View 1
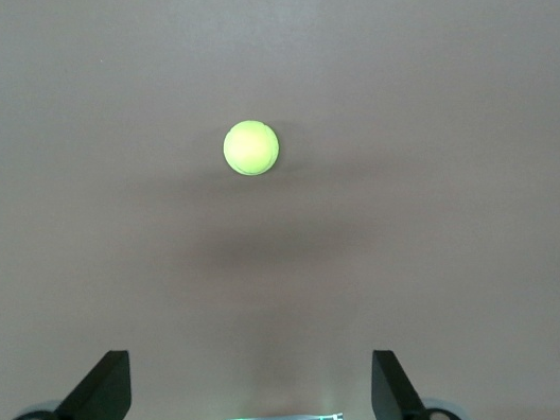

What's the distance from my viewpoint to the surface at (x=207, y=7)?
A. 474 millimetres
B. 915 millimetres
A

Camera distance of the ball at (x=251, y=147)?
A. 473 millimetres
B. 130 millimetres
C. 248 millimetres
A

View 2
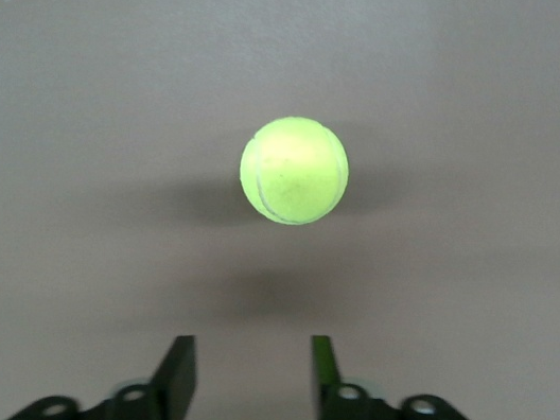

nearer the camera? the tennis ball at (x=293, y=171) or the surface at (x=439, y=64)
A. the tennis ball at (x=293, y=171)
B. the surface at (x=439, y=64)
A

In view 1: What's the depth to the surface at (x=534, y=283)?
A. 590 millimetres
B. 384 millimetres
A

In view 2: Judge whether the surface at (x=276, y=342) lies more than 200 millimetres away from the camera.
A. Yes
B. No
A

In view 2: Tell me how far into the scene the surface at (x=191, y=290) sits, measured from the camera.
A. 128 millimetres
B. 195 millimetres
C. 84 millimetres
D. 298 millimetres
D

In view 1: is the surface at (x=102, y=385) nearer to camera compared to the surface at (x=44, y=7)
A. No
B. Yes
B

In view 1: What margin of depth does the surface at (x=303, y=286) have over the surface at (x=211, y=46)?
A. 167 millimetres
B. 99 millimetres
B

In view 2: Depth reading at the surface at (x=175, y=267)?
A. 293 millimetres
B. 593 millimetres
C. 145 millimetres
A

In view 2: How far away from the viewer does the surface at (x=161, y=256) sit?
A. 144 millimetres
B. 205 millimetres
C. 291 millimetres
C

